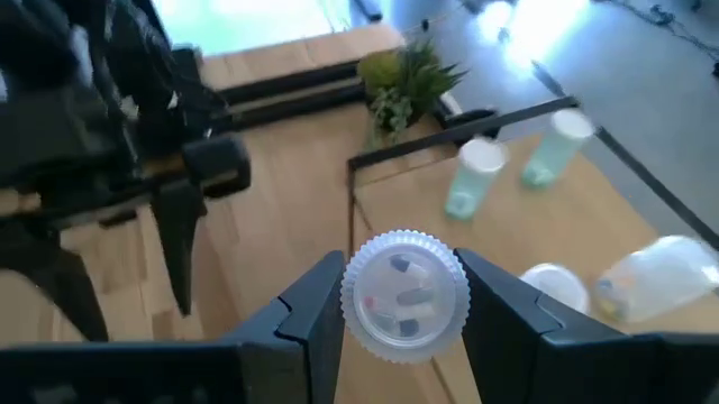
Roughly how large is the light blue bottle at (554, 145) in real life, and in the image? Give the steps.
True size ≈ 6.4 cm
Edges: (525, 183), (581, 113)
Apparent size = √((581 − 525)² + (183 − 113)²) = 90 px
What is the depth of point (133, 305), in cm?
36.3
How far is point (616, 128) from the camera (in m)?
1.76
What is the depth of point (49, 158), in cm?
19.0
